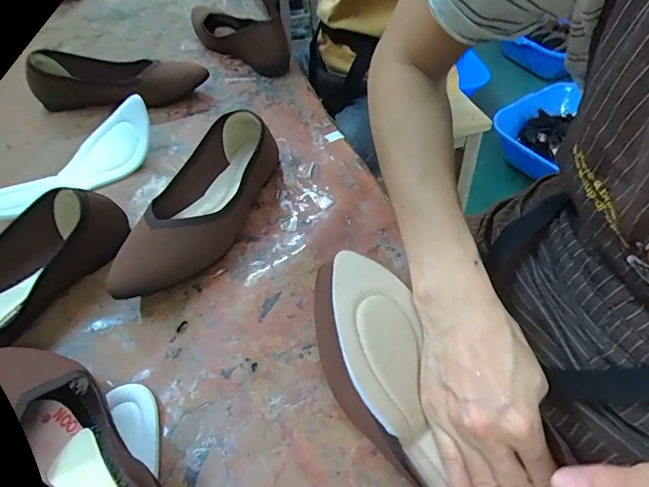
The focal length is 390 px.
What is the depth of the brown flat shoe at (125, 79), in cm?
58.9
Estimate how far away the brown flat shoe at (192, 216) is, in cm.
40.8
